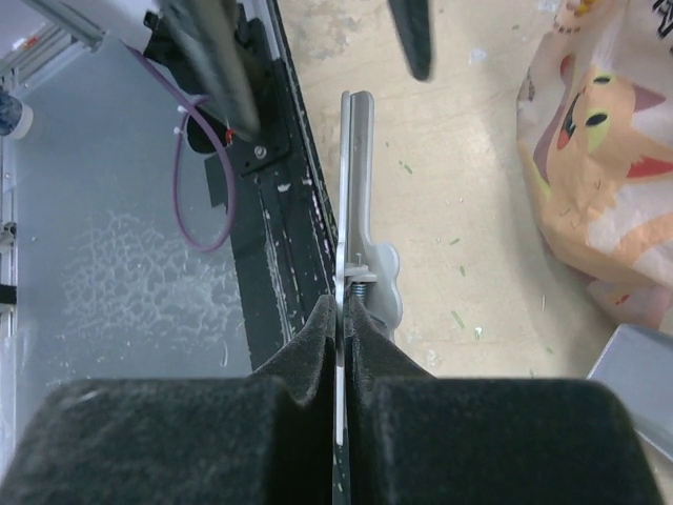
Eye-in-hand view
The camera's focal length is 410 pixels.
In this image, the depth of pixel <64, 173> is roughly 62.3 cm.
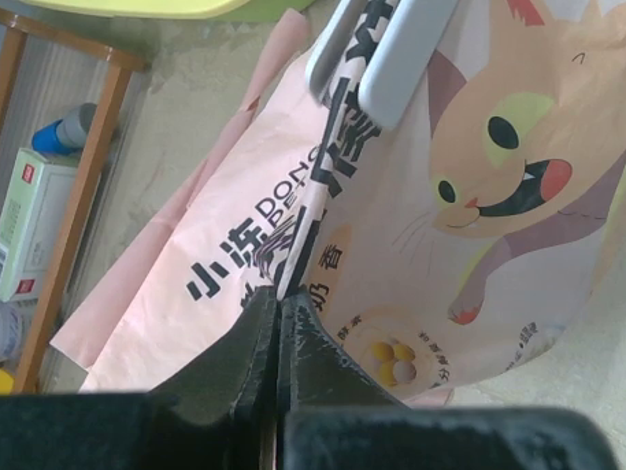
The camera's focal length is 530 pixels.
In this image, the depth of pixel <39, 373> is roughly 44.8 cm.
